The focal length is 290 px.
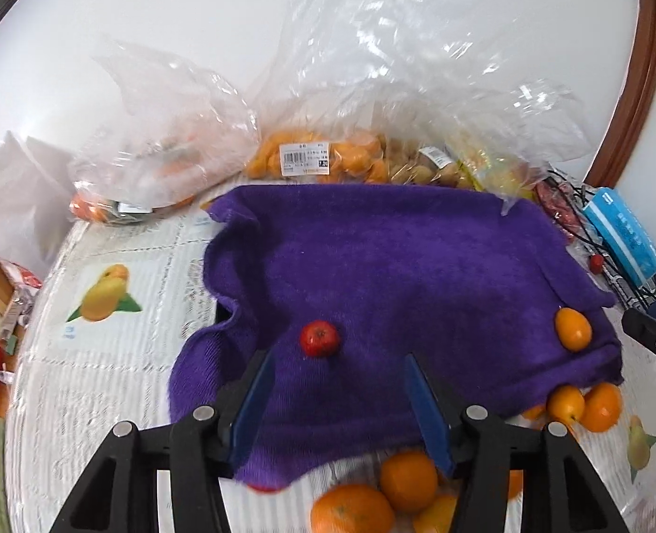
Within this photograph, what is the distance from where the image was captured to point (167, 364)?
173 mm

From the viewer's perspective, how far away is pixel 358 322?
0.658ft

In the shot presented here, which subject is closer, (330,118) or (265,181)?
(330,118)

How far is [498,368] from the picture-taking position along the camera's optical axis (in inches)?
7.04

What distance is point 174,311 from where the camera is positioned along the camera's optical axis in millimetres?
201

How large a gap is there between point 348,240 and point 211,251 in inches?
4.82

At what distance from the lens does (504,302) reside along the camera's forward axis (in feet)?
0.725

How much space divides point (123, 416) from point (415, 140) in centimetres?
38.8

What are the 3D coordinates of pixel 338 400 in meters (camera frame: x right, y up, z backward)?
(0.006, -0.081, -0.162)

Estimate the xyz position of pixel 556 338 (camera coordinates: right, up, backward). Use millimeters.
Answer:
(206, -62, -194)

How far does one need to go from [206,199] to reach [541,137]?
12.81 inches

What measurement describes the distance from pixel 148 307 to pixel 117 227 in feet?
0.448

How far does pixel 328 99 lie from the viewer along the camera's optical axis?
0.782 ft

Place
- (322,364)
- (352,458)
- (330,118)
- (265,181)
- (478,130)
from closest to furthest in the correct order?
1. (352,458)
2. (322,364)
3. (478,130)
4. (330,118)
5. (265,181)

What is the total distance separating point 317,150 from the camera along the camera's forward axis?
29.8cm

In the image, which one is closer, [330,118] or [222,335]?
[222,335]

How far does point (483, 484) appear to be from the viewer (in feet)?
0.143

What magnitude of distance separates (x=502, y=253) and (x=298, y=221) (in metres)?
0.209

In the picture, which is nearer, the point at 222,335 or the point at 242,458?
the point at 242,458

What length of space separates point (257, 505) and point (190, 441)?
107 millimetres

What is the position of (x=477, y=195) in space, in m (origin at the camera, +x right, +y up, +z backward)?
(0.158, 0.078, -0.273)

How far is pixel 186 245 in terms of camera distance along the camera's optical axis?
0.805 feet

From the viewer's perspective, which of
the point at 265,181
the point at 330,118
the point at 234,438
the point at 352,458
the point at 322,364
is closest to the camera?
the point at 234,438
